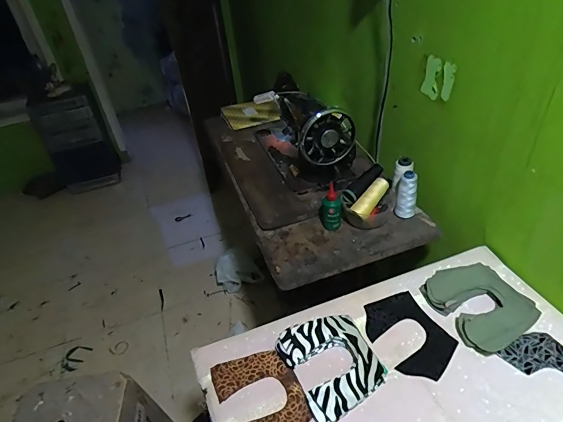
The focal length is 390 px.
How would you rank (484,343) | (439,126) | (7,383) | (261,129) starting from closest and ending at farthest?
(484,343), (439,126), (261,129), (7,383)

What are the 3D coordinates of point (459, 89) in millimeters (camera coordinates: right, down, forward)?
(351, -241, 770)

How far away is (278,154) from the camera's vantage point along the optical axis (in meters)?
1.14

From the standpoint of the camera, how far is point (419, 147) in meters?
0.92

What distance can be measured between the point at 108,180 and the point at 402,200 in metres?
2.08

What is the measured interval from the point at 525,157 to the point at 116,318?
157.1 centimetres

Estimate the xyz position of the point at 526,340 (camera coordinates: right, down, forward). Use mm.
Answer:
(394, 209, 629)

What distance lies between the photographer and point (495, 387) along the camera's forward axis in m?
0.58

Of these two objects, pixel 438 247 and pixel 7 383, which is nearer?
pixel 438 247

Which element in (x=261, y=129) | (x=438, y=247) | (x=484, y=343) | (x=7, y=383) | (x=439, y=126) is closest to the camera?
(x=484, y=343)

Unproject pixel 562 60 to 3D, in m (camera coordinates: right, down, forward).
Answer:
(0.397, -0.213, 0.553)

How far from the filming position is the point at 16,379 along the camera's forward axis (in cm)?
146.6

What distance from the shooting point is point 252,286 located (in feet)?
5.42

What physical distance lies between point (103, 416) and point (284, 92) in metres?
0.94

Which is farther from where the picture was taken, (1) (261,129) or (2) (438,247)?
(1) (261,129)

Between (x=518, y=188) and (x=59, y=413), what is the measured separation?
1.15 m

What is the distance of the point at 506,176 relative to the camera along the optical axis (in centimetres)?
70.7

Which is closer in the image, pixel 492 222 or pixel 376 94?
pixel 492 222

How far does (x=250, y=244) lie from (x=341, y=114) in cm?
86.4

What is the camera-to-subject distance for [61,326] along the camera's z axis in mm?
1603

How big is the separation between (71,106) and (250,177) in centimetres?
155.8

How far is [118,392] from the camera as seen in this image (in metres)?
0.99

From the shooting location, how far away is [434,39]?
31.08 inches
